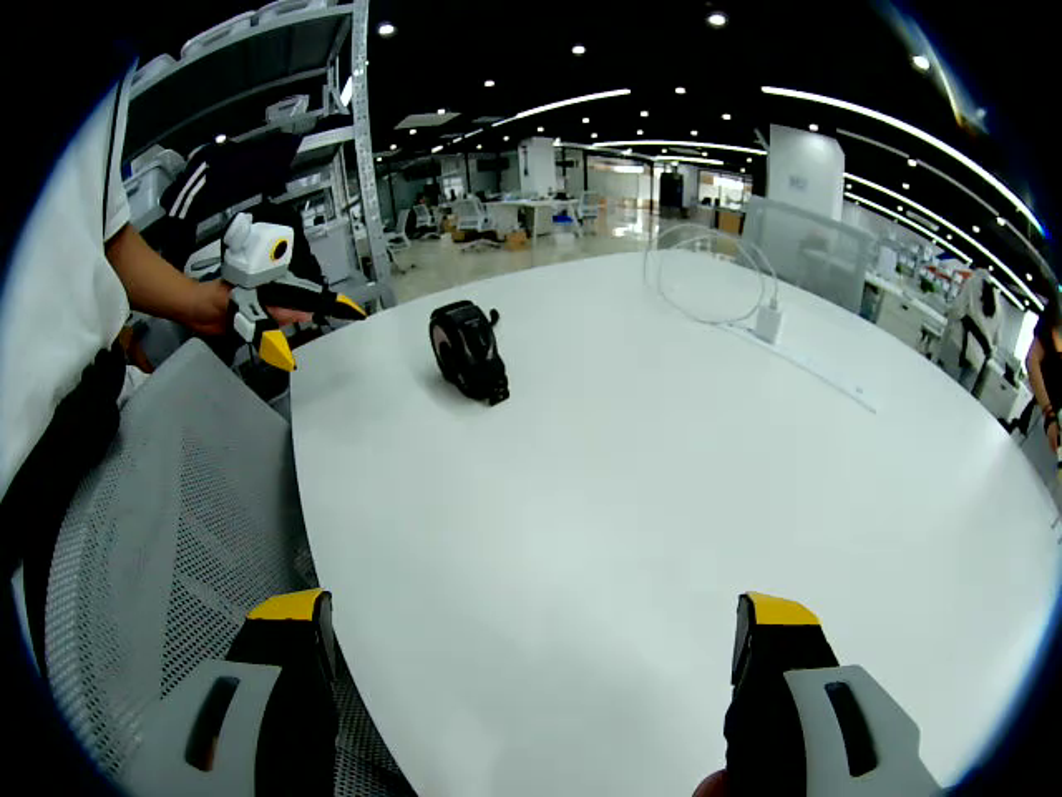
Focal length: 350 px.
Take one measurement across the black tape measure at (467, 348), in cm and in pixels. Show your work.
Physical span ≈ 9.9 cm
Opposite edges: (461, 301), (474, 400)
Span in pixels = √((474 - 461)² + (400 - 301)²) = 100 px
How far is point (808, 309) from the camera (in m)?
0.568
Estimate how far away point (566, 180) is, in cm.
462.3
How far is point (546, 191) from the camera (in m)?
4.634
